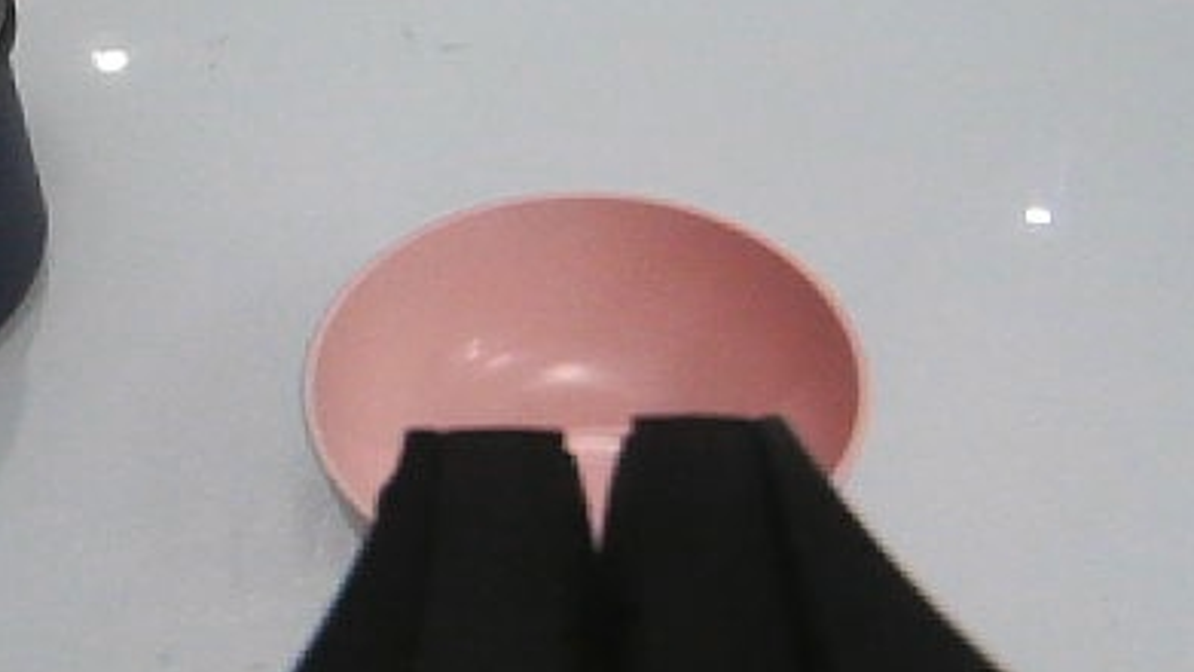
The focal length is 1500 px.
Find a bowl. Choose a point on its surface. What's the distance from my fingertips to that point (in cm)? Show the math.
Where the fingertips would meet: at (601, 538), depth ≈ 11.7 cm
Bowl: at (575, 316), depth ≈ 40.6 cm
Forward = object depth - fingertip depth = 40.6 - 11.7 = 28.9 cm
Right of the fingertips ≈ 0.0 cm
Down from the fingertips ≈ 2.0 cm
Straight-line distance = √(forward² + right² + down²) = √(28.9² + 0.0² + 2.0²) = 29.0 cm
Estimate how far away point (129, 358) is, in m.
0.443
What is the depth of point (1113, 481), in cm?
40.4
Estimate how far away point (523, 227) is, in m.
0.403
